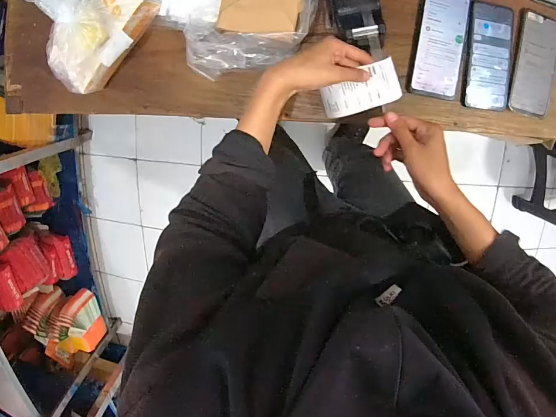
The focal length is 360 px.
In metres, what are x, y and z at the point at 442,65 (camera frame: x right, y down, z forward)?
(0.230, -0.200, 0.445)

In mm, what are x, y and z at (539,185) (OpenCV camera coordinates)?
(957, -54, 1080)

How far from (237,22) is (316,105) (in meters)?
0.16

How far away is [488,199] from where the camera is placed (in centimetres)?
132.5

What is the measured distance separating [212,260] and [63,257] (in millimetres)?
1500

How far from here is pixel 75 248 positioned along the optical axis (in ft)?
4.98

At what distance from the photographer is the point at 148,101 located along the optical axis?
20.90 inches

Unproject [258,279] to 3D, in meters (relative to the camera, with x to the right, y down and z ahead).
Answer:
(-0.018, 0.061, 0.305)

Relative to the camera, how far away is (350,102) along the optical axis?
17.19 inches

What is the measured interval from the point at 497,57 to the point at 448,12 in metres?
0.10

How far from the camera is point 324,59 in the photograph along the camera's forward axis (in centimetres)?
38.4

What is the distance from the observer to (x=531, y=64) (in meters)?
0.42

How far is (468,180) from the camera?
4.266 ft

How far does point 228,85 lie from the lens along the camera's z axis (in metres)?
0.49

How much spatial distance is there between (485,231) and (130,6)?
1.768ft

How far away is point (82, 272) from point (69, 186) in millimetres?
423

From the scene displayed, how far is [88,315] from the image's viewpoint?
4.974 feet
